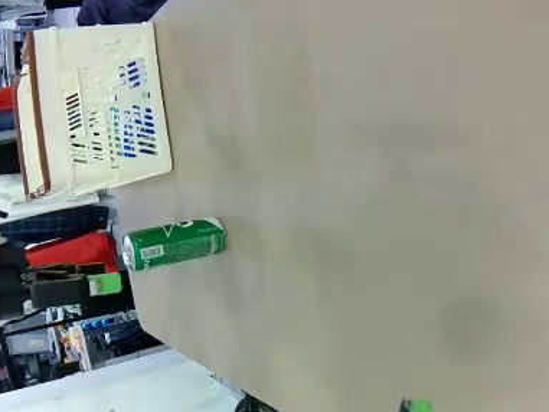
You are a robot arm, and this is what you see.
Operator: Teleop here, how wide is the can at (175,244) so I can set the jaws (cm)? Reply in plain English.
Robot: Edge to edge, the can at (175,244) spans 5.2 cm.
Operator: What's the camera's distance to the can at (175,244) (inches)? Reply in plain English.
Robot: In this image, the depth of the can at (175,244) is roughly 25.4 in.
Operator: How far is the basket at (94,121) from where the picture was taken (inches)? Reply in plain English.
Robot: The distance between the lens and the basket at (94,121) is 28.8 in.
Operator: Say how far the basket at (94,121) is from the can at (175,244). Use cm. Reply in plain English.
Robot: The distance of the basket at (94,121) from the can at (175,244) is about 25.4 cm.
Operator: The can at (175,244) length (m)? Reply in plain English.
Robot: The span of the can at (175,244) along its longest direction is 0.137 m.
